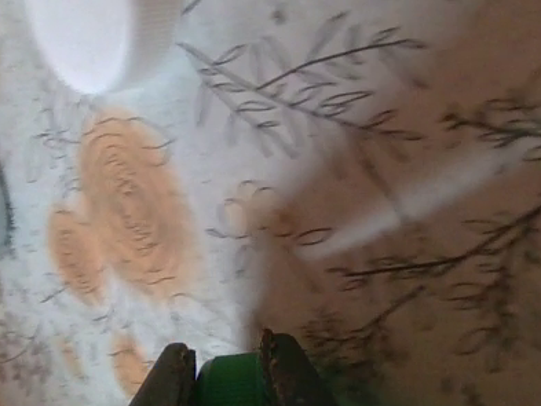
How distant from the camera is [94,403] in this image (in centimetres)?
18.2

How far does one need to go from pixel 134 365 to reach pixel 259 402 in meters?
0.073

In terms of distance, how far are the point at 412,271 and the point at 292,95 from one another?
0.104 ft

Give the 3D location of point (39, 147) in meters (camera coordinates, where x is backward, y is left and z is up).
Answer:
(-0.150, 0.067, 0.016)

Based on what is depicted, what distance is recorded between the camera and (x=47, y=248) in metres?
0.169

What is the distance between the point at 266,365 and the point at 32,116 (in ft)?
0.347

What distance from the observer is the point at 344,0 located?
0.239 feet

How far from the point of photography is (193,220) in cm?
11.1

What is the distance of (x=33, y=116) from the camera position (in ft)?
0.481

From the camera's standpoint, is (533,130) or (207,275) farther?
(207,275)

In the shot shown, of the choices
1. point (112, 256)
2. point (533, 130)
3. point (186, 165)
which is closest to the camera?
point (533, 130)

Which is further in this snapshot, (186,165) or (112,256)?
(112,256)

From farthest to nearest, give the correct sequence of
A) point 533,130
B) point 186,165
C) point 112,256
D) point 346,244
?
point 112,256 > point 186,165 > point 346,244 > point 533,130

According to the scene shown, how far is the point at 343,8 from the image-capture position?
0.240ft

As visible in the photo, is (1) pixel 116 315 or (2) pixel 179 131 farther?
(1) pixel 116 315

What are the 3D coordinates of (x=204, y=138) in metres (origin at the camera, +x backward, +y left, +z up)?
(-0.100, 0.013, 0.012)

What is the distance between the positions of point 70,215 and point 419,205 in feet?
0.351

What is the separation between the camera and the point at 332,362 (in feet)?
0.317

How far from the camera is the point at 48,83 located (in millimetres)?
135

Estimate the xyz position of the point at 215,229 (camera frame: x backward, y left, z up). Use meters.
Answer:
(-0.107, 0.011, -0.005)

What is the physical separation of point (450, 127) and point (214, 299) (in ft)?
0.211

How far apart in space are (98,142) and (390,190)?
0.078 metres

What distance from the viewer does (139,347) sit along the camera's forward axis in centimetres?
14.5
